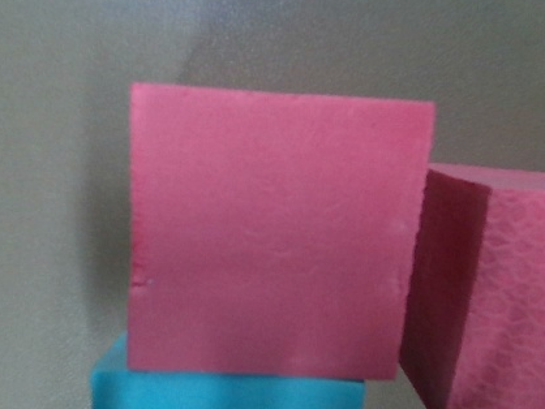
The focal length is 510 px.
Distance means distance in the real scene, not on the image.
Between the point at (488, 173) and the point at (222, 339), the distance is 82 mm.
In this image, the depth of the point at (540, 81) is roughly 158 mm.
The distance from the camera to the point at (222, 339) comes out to 99 mm.
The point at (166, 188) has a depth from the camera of 92 mm.
